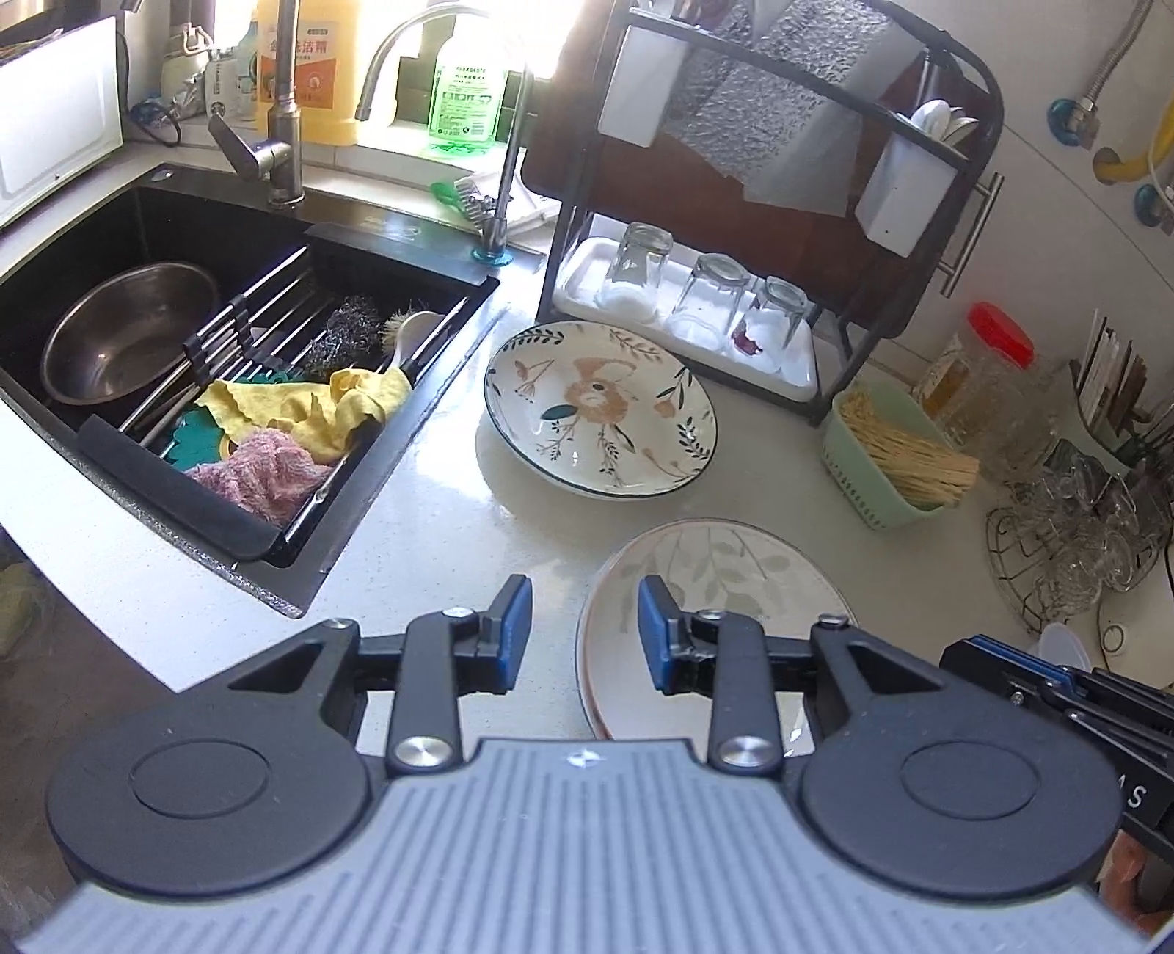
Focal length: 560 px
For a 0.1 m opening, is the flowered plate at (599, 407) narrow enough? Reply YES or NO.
NO
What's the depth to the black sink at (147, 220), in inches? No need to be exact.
Somewhere near 23 in.
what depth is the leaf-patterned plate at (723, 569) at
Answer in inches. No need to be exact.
Estimated at 14 in.
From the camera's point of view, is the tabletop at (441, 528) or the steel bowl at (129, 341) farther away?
The steel bowl is further.
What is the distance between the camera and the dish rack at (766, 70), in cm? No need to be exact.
30 cm.
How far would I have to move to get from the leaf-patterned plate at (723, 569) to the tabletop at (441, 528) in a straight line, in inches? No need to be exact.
Somewhere around 7 in.
